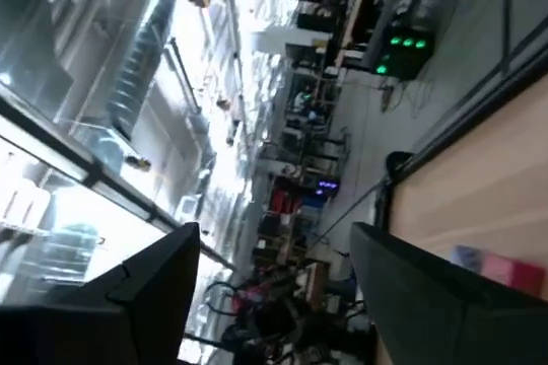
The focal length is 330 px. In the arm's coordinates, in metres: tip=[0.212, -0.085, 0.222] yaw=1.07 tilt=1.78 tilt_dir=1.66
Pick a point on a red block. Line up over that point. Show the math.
Red block: pixel (521, 275)
Going straight down, the gripper lands: right of the picture
Error right in the picture ≈ 0.118 m (measured in the arm's xy plane; from this camera angle, the point appears left of the landing spot)
Error up in the picture ≈ 0.197 m
Picture right, in the arm's axes = (cos(yaw), sin(yaw)) = (cos(1.07), sin(1.07)) = (0.480, 0.877)
Picture up, in the arm's axes = (-sin(yaw), cos(yaw)) = (-0.877, 0.480)
Move = error right × picture right + error up × picture up = 0.118 × (0.480, 0.877) + 0.197 × (-0.877, 0.480) = (-0.116, 0.198) m
Goal = tip + move = (0.212, -0.085) + (-0.116, 0.198) = (0.096, 0.113) m
Distance to move = √((-0.116)² + 0.198²) = 0.229 m
Already lined up (within 0.02 m)? 0.229 ≥ 0.02, so no
